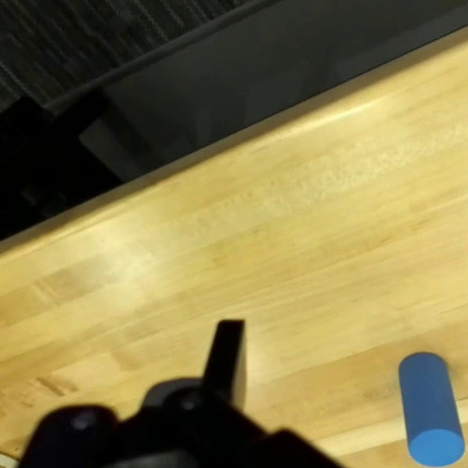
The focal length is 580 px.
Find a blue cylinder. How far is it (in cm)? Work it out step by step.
Pixel: (436, 445)
Edges: (415, 354), (440, 466)
Size in the image = √((440 - 415)² + (466 - 354)²) = 115 px
Actual size ≈ 8.3 cm
Depth = focal length · actual size / size in the image = 580 · 8.3 / 115 = 41.9 cm
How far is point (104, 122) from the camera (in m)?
1.353
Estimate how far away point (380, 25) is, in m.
1.177
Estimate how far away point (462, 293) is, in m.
0.411
